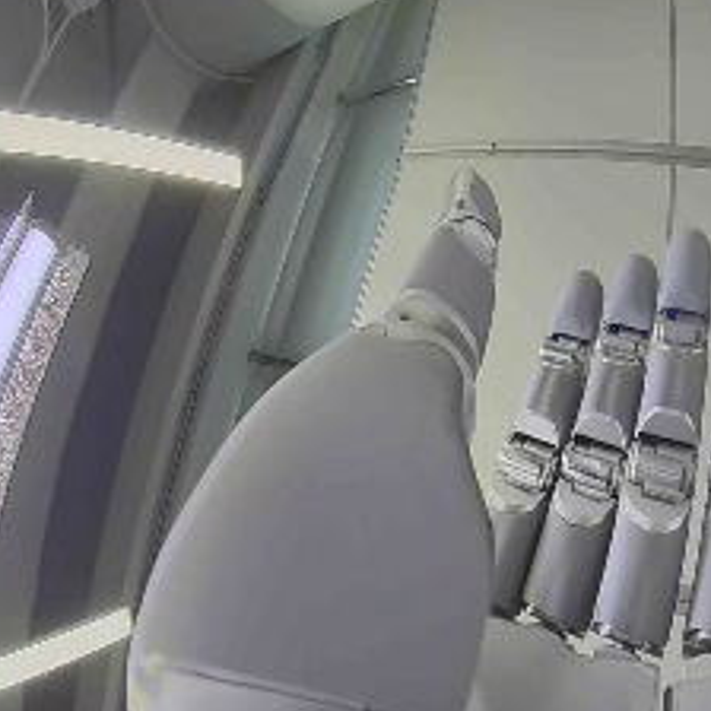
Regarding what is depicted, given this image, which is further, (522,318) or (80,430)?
(80,430)

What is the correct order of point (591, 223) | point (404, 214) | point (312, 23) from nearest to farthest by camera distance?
point (591, 223)
point (404, 214)
point (312, 23)

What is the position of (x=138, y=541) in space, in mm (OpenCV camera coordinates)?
(-1002, 652, 1774)

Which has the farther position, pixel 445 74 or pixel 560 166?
pixel 445 74

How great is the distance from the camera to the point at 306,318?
1961 mm

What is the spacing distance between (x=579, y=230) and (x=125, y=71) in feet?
7.682

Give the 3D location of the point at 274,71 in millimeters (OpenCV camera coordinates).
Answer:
(-453, -1176, 2069)

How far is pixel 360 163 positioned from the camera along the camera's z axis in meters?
1.991

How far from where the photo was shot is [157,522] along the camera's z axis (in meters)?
1.830

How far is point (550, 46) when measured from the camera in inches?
45.83

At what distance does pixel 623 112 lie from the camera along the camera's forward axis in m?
0.975

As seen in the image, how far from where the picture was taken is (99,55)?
1970mm

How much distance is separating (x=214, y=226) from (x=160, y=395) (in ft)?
2.192

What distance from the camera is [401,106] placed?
1.912m

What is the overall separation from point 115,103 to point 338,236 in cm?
132.5

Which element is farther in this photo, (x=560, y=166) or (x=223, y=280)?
(x=223, y=280)

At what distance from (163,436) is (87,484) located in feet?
1.782

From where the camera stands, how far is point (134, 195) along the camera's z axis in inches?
80.42

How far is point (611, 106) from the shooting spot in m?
1.004

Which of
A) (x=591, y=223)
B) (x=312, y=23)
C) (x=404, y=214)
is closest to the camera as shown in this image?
(x=591, y=223)

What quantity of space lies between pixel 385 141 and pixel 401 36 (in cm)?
59.0

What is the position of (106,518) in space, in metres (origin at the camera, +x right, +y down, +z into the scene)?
(-1.288, 0.642, 1.969)

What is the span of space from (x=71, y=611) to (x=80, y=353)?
3.367 ft
